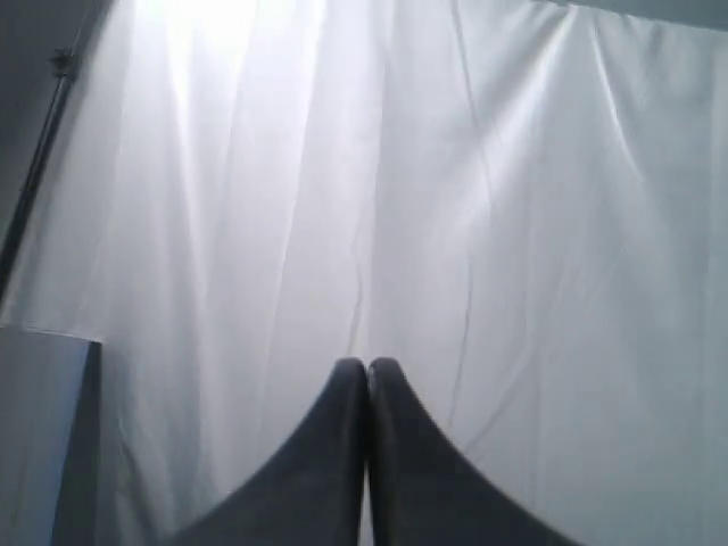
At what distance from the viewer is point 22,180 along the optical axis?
82.5cm

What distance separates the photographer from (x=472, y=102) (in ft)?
2.91

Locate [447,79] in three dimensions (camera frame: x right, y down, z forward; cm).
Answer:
(13.4, -26.5, 88.3)

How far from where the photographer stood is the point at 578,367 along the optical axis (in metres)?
0.85

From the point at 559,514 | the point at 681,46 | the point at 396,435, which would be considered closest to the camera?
the point at 396,435

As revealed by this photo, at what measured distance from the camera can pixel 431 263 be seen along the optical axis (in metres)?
0.85

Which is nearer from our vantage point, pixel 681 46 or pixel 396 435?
pixel 396 435

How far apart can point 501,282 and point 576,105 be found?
31.5cm

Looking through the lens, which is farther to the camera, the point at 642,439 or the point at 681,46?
the point at 681,46

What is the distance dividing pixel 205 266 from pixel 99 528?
0.43 m

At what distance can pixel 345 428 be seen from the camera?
0.09 m

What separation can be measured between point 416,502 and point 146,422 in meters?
0.85

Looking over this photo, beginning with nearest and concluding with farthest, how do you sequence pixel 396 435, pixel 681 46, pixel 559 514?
pixel 396 435
pixel 559 514
pixel 681 46

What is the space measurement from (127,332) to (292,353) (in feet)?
0.80

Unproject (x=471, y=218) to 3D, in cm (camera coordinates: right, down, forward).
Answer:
(16.9, -4.4, 86.5)

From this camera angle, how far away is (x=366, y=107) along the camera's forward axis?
864mm

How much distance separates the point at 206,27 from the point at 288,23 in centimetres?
12.5

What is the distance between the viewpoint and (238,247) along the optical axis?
0.83 m

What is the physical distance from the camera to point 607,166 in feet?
2.94

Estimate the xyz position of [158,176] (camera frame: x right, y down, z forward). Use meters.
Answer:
(-0.308, -0.107, 0.853)

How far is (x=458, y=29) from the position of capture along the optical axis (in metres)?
0.89

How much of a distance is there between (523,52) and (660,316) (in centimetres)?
46.2
